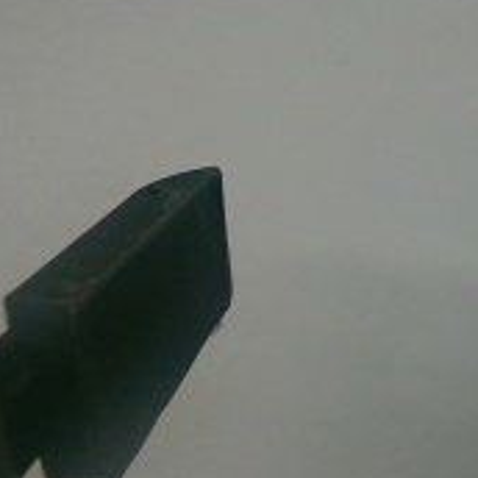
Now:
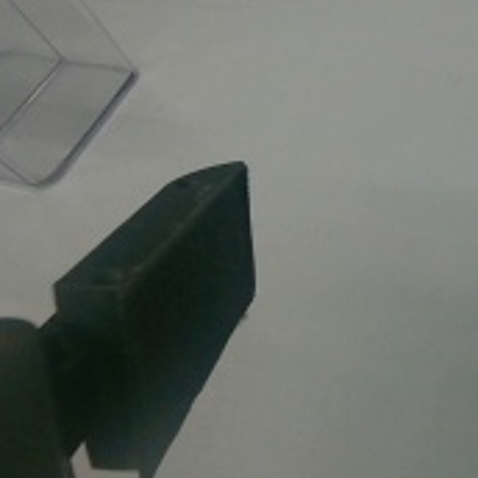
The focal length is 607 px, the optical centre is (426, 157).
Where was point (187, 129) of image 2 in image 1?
hidden
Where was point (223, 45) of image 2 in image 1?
[190, 121]
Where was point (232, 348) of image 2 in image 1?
[195, 416]
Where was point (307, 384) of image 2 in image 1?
[268, 449]
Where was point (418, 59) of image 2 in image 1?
[374, 139]
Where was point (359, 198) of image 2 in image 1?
[319, 270]
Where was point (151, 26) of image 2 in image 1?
[118, 100]
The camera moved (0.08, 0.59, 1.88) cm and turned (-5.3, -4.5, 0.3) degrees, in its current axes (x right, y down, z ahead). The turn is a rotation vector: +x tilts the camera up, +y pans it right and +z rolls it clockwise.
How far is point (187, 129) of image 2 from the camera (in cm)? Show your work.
Same point in image 1: hidden, so can't triangulate
Depth by eye ≈ 21.2 cm
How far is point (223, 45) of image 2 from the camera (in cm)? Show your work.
Same point in image 1: (190, 121)
Lens distortion: small
Without the rotation = (190, 121) rotated by (5.3, 4.5, -0.3) degrees = (241, 67)
Disparity in y = 67 − 45 = 22 px
Pixels from centre = 67 − 157 = -90 px
Depth = (focal length × move down − pixels from centre × move ahead) ÷ disparity = (607 × 0.59 − (-90) × 1.88) ÷ 22 = (358.13 − (-169.2)) ÷ 22 = 527.33 ÷ 22 = 24.0 cm
